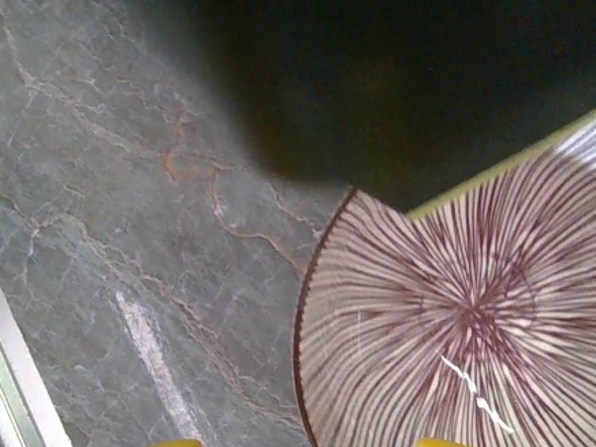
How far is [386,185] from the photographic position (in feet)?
0.214

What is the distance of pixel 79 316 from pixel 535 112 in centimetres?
19.3

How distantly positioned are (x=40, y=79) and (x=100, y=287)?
0.317 feet

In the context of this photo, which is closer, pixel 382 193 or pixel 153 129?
pixel 382 193

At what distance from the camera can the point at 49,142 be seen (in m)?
0.230

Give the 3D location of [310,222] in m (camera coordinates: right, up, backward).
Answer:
(0.005, 0.000, -0.203)

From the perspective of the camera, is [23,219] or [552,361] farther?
[23,219]

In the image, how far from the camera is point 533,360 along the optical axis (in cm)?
15.2

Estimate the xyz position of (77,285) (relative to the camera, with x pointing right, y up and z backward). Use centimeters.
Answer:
(-8.9, -2.5, -21.4)

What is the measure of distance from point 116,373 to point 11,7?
6.73 inches

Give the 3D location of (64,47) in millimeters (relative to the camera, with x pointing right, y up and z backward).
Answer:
(-101, 76, -238)

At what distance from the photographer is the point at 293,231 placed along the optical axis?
20.4 cm

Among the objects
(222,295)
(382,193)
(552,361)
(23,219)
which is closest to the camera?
(382,193)

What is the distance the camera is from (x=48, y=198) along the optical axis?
22.5 centimetres

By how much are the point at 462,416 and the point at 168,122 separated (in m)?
0.157

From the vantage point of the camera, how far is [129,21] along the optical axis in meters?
0.235

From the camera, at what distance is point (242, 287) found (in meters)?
0.203

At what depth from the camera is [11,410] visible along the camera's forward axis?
0.206 m

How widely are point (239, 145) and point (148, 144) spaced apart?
0.039 metres

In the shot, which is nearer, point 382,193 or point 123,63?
point 382,193

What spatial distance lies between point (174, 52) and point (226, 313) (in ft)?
0.364

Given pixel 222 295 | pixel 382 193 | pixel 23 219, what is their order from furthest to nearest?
pixel 23 219 → pixel 222 295 → pixel 382 193

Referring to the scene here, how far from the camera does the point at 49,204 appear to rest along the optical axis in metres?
0.224
